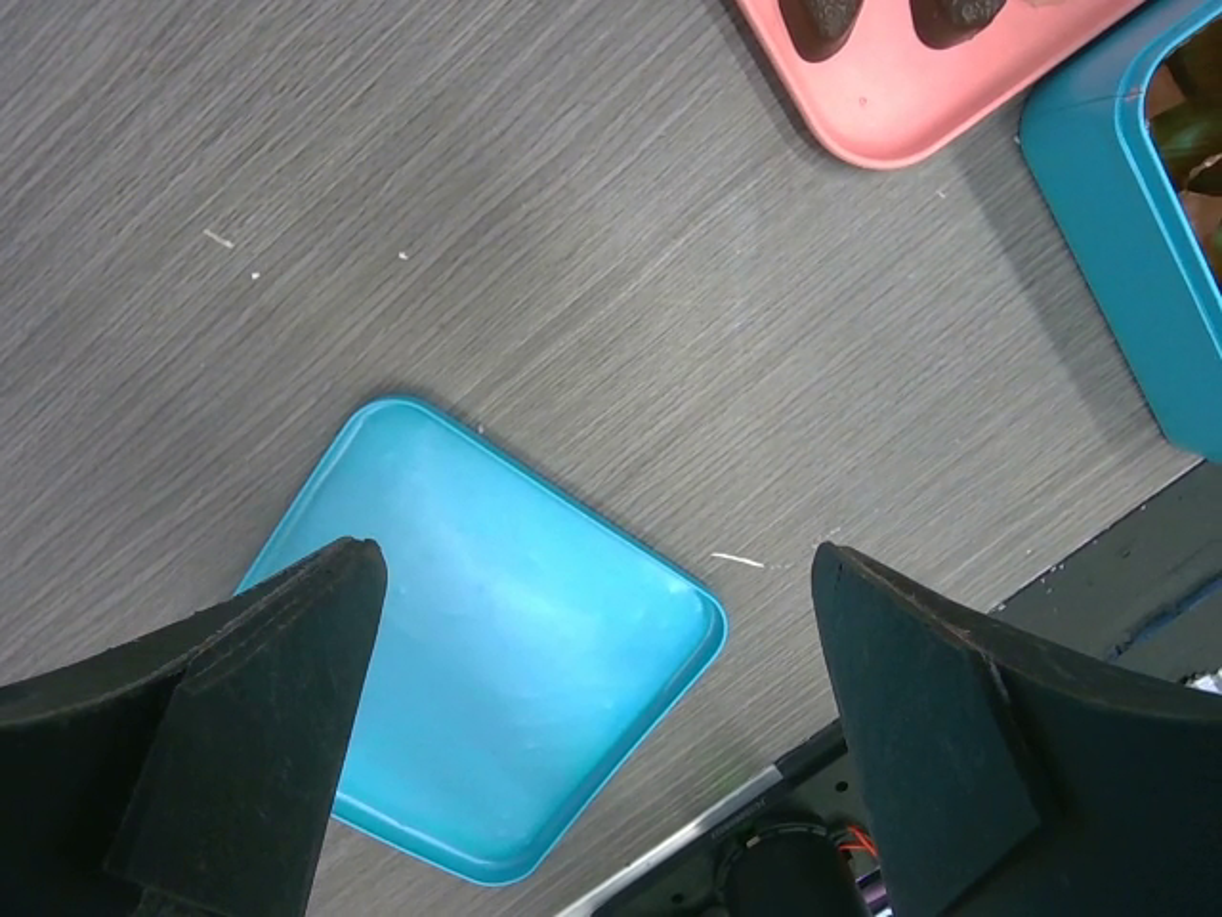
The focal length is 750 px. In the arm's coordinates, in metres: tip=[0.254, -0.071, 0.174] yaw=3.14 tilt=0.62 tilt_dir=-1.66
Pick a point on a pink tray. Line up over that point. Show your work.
Pink tray: at (888, 100)
Going straight down, the gripper lands at: (576, 405)
Offset right in the image ≈ 0.117 m
Offset up in the image ≈ 0.114 m
Image right, in the arm's axes = (cos(yaw), sin(yaw)) = (cos(3.14), sin(3.14)) = (-1.000, 0.002)
Image up, in the arm's axes = (-sin(yaw), cos(yaw)) = (-0.002, -1.000)
Move = offset right × image right + offset up × image up = 0.117 × (-1.000, 0.002) + 0.114 × (-0.002, -1.000) = (-0.117, -0.114) m
Target = tip + move = (0.254, -0.071) + (-0.117, -0.114) = (0.137, -0.185) m
Distance to move = √((-0.117)² + (-0.114)²) = 0.163 m
Lined up to begin with (within 0.02 m)? 0.163 ≥ 0.02, so no
